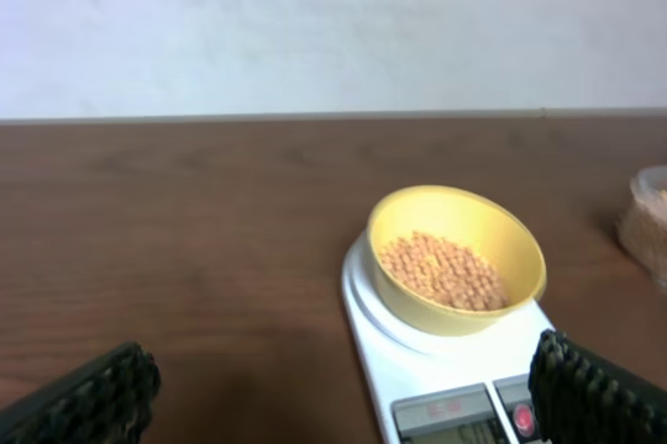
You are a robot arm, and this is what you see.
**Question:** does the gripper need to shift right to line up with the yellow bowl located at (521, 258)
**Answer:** yes

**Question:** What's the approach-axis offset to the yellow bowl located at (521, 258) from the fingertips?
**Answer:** 18.0 centimeters

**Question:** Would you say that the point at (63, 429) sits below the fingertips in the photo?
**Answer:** yes

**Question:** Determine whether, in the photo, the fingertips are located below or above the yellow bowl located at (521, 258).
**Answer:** below

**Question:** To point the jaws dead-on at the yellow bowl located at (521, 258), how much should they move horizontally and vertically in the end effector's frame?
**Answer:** right 12.8 centimeters, down 7.9 centimeters

